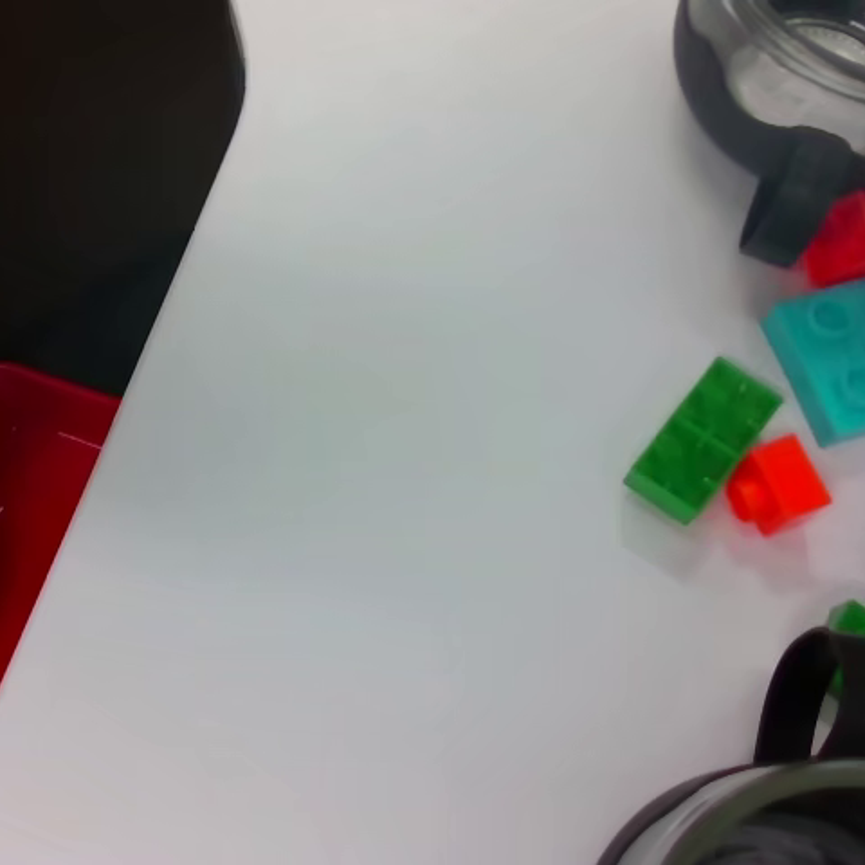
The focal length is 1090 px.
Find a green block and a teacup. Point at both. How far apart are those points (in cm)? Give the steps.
Green block: pixel (705, 438), depth ≈ 22.7 cm
Teacup: pixel (788, 62), depth ≈ 21.4 cm
Offset across the image ≈ 7.4 cm
Depth offset = 22.7 - 21.4 = 1.3 cm
Distance = √(offset across the image² + depth offset²) = √(7.4² + 1.3²) = 7.5 cm
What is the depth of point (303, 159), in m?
0.262
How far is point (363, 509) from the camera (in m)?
0.235
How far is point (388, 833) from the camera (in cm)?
21.4
